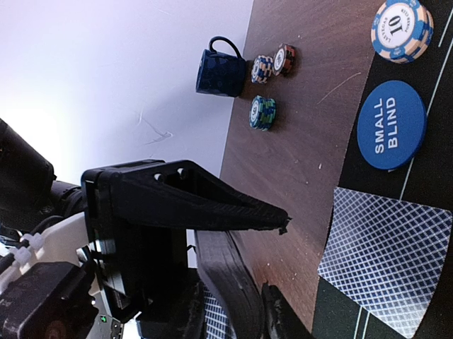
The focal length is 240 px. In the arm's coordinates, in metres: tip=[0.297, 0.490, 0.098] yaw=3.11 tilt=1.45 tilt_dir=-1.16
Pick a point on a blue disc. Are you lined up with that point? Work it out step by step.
Blue disc: at (392, 118)
Going straight down, the gripper lands at: (234, 296)
Error right in the image ≈ 0.063 m
Error up in the image ≈ 0.068 m
Image right, in the arm's axes = (cos(yaw), sin(yaw)) = (cos(3.11), sin(3.11)) = (-1.000, 0.032)
Image up, in the arm's axes = (-sin(yaw), cos(yaw)) = (-0.032, -1.000)
Move = error right × image right + error up × image up = 0.063 × (-1.000, 0.032) + 0.068 × (-0.032, -1.000) = (-0.065, -0.066) m
Goal = tip + move = (0.297, 0.490) + (-0.065, -0.066) = (0.232, 0.424) m
Distance to move = √((-0.065)² + (-0.066)²) = 0.093 m
Lined up (within 0.02 m)? 0.093 ≥ 0.02, so no
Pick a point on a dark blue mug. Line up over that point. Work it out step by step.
Dark blue mug: at (222, 70)
Going straight down, the gripper lands at: (234, 296)
Error right in the image ≈ -0.098 m
Error up in the image ≈ 0.386 m
Image right, in the arm's axes = (cos(yaw), sin(yaw)) = (cos(3.11), sin(3.11)) = (-1.000, 0.032)
Image up, in the arm's axes = (-sin(yaw), cos(yaw)) = (-0.032, -1.000)
Move = error right × image right + error up × image up = -0.098 × (-1.000, 0.032) + 0.386 × (-0.032, -1.000) = (0.086, -0.389) m
Goal = tip + move = (0.297, 0.490) + (0.086, -0.389) = (0.383, 0.101) m
Distance to move = √(0.086² + (-0.389)²) = 0.398 m
Lined up before the move (within 0.02 m)? 0.398 ≥ 0.02, so no
